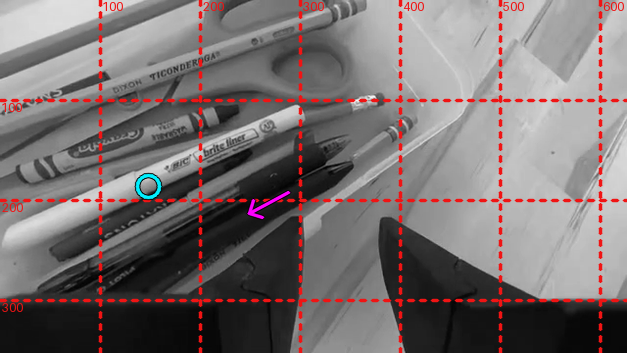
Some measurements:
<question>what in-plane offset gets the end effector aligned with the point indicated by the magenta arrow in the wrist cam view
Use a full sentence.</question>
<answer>Centering the claw on the point indicated by the magenta arrow means moving it 1.4 in left and 0.0 in up.</answer>
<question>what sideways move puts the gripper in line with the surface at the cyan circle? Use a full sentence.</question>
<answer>Measured sideways from the fingers, the position of the surface at the cyan circle is 2.9 in left.</answer>
